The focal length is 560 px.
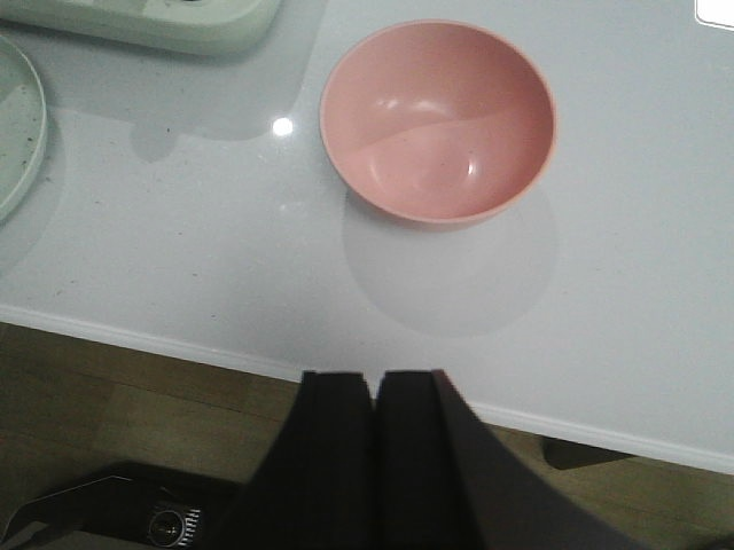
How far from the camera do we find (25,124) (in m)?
0.381

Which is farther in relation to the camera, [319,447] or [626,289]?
[626,289]

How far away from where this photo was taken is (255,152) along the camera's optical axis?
1.259ft

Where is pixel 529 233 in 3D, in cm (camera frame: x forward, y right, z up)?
(36.5, 10.7, 1.8)

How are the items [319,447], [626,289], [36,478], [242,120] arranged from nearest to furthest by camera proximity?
[319,447] < [626,289] < [242,120] < [36,478]

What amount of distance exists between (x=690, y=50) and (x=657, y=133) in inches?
3.13

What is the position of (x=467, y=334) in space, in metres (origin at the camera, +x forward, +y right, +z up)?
(0.342, 0.063, -0.044)

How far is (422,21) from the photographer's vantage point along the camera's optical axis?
0.357 metres

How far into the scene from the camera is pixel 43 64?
0.403 meters

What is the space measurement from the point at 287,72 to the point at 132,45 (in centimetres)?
11.3

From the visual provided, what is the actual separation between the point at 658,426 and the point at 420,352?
14.1cm

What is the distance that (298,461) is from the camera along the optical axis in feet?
0.266

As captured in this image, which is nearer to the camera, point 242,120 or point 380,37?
point 380,37

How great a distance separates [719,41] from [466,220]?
278 mm

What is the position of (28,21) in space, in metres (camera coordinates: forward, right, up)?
(0.377, -0.222, 0.160)

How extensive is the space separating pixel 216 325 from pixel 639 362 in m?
0.254

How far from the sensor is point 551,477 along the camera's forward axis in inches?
40.97

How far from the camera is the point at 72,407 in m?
1.096

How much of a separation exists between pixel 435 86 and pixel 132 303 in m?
0.240

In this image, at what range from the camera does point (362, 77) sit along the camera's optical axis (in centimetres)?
35.9

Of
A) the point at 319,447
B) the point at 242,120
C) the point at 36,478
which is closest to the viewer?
the point at 319,447

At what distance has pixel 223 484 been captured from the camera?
103.0 centimetres
